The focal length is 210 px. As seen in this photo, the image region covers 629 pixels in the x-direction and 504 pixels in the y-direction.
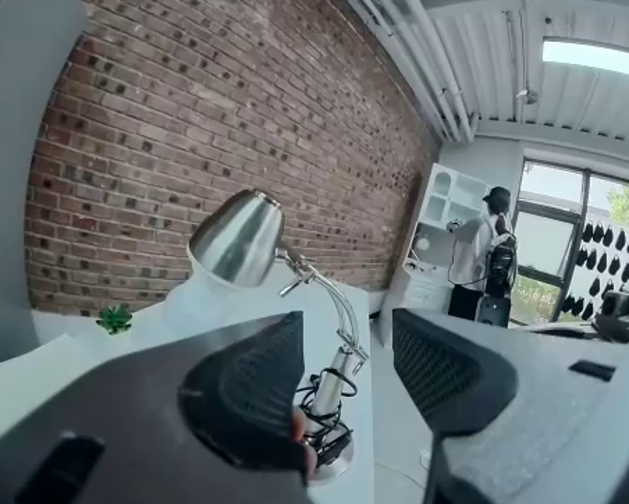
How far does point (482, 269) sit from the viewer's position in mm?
1291

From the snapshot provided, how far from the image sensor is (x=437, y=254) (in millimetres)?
2223

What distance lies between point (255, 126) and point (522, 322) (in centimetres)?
351.9

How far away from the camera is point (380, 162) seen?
163.4cm

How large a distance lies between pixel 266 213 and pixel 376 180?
1751mm

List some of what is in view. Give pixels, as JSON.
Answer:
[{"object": "cord", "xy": [330, 419]}]

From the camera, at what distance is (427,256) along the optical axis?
7.441 ft

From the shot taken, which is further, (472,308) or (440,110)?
(440,110)

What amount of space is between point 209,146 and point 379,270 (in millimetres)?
1979

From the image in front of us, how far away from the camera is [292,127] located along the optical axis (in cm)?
103.8

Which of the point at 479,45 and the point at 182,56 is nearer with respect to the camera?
the point at 182,56

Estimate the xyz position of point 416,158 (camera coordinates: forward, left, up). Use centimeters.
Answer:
(203.1, -114.9, 104.5)

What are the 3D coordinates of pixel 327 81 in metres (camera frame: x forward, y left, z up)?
(1.028, -0.048, 1.035)

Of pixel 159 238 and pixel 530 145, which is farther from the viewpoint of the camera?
pixel 530 145

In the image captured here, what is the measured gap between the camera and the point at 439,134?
2250 millimetres

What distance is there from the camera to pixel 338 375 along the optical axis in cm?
26.1

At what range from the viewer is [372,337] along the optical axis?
2145 millimetres

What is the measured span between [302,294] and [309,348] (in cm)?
35.6
